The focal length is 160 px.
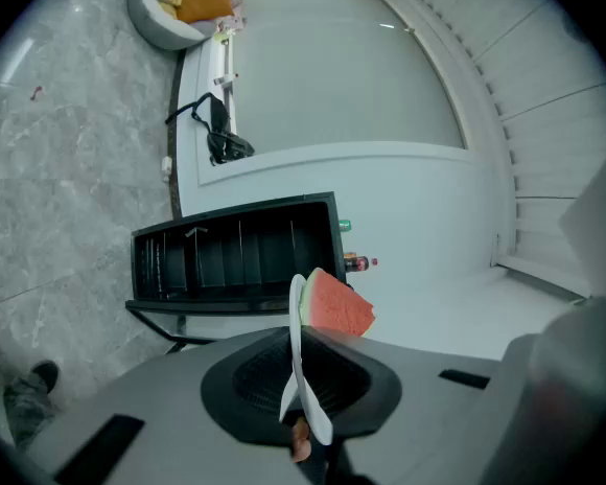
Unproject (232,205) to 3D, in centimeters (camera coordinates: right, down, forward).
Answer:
(-43.7, -23.3, 92.0)

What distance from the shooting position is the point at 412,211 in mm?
880

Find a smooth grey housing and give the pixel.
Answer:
(152, 439)

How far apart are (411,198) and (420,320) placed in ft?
2.574

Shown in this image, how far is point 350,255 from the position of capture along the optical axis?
0.674 meters

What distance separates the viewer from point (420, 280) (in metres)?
0.853

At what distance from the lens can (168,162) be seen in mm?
856

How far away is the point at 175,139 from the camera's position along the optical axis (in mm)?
863

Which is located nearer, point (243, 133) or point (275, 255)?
point (275, 255)

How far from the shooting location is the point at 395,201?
2.903ft

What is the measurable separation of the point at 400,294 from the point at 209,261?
1168 millimetres

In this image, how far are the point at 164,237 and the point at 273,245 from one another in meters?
0.570

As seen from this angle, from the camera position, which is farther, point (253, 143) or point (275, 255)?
point (253, 143)

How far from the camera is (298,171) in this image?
2.937 ft

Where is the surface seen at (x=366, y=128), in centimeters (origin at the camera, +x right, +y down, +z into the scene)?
(45.7, -82.5, 96.2)

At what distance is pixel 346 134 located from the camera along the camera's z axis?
96.9 cm

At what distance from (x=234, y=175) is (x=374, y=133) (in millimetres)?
1011
